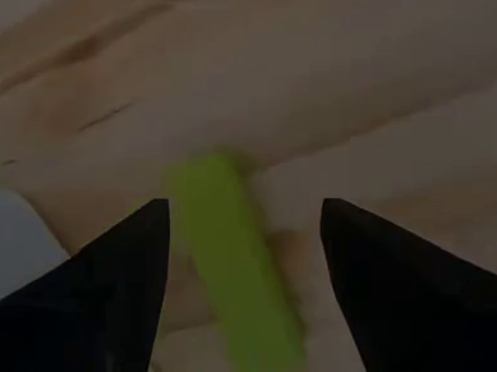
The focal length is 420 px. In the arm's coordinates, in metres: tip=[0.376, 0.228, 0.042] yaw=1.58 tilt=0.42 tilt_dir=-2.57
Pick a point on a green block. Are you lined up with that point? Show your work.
Green block: pixel (214, 205)
Going straight down, the gripper lands at: (263, 200)
Offset right in the picture ≈ -0.017 m
Offset up in the picture ≈ -0.002 m
Picture right, in the arm's axes = (cos(yaw), sin(yaw)) = (cos(1.58), sin(1.58)) = (-0.009, 1.000)
Picture up, in the arm's axes = (-sin(yaw), cos(yaw)) = (-1.000, -0.009)
Move = offset right × picture right + offset up × picture up = -0.017 × (-0.009, 1.000) + (-0.002) × (-1.000, -0.009) = (0.002, -0.017) m
New position = tip + move = (0.376, 0.228) + (0.002, -0.017) = (0.378, 0.211) m
Distance to move = √(0.002² + (-0.017)²) = 0.017 m
Lined up (within 0.02 m)? 0.017 < 0.02, so yes
